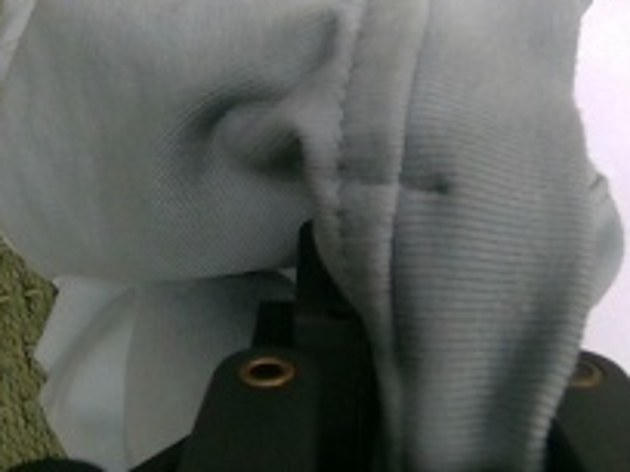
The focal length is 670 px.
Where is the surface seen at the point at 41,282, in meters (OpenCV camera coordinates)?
(-0.115, 0.019, 0.282)

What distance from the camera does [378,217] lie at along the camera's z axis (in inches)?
3.05

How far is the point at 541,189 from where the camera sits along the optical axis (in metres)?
0.075

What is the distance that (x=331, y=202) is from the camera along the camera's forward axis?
3.17 inches

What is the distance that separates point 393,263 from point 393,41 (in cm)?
2.7

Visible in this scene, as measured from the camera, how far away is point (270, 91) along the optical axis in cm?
8.9

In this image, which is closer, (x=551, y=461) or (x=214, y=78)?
(x=551, y=461)

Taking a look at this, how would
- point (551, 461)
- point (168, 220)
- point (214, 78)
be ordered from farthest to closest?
point (168, 220) → point (214, 78) → point (551, 461)

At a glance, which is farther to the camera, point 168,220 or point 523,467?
point 168,220

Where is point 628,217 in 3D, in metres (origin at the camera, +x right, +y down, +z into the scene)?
(0.146, -0.009, 0.312)

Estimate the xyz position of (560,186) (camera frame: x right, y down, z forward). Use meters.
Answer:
(0.028, -0.006, 0.075)

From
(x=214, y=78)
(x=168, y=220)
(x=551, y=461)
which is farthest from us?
(x=168, y=220)

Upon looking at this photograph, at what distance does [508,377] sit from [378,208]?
24 millimetres

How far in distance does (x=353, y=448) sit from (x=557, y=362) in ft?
0.088

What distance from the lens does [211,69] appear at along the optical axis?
3.57 inches

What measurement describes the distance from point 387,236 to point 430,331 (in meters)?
0.012

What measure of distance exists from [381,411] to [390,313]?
0.012 meters

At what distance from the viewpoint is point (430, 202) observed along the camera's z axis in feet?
0.248

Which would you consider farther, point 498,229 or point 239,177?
point 239,177

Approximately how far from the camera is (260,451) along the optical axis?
63mm

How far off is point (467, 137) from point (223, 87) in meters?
0.034

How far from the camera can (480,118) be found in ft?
0.251

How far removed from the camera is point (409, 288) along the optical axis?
7.6 cm
